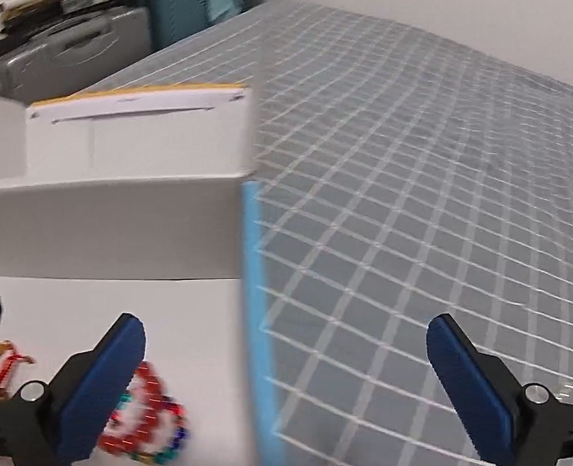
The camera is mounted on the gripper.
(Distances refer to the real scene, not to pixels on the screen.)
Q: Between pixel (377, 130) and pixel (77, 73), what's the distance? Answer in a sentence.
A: Taking depth into account, pixel (377, 130) and pixel (77, 73) are 0.702 metres apart.
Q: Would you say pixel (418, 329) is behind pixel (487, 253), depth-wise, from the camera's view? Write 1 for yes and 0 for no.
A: 0
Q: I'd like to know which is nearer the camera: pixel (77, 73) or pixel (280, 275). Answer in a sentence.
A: Looking at pixel (77, 73) and pixel (280, 275), what sits nearer the lens is pixel (280, 275).
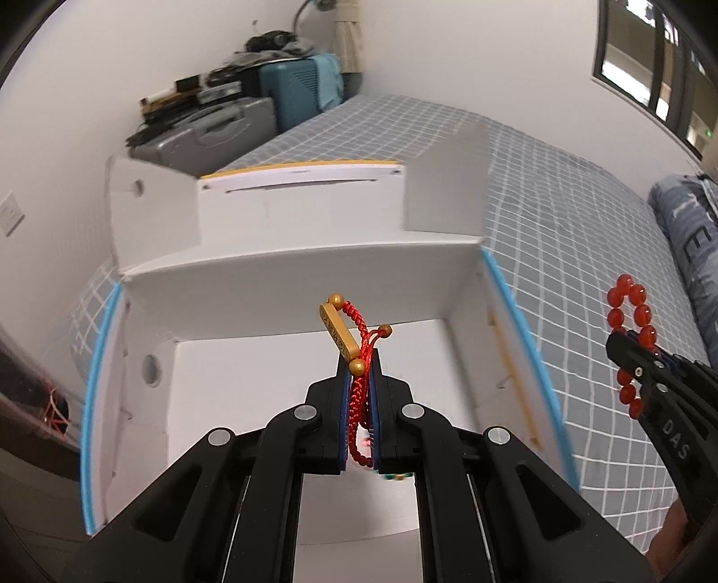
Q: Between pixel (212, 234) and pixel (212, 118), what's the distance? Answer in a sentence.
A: Taking depth into account, pixel (212, 234) and pixel (212, 118) are 0.469 metres apart.
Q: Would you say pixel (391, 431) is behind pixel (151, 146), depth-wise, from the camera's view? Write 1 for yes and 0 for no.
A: 0
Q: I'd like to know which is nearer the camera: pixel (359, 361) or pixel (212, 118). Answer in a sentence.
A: Looking at pixel (359, 361) and pixel (212, 118), what sits nearer the lens is pixel (359, 361).
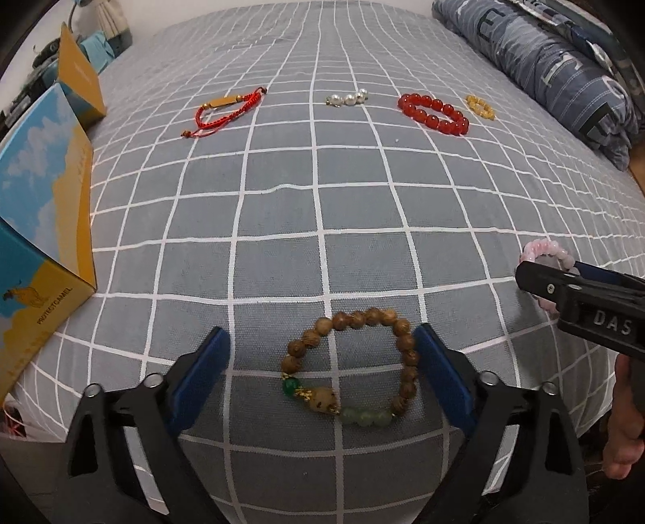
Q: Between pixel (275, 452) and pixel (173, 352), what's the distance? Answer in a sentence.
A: Taking depth into account, pixel (275, 452) and pixel (173, 352) are 0.069 metres apart.
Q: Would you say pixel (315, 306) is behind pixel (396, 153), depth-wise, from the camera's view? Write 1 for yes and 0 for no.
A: 0
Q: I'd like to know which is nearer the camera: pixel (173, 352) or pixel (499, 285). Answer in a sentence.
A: Looking at pixel (173, 352) and pixel (499, 285), what sits nearer the lens is pixel (173, 352).
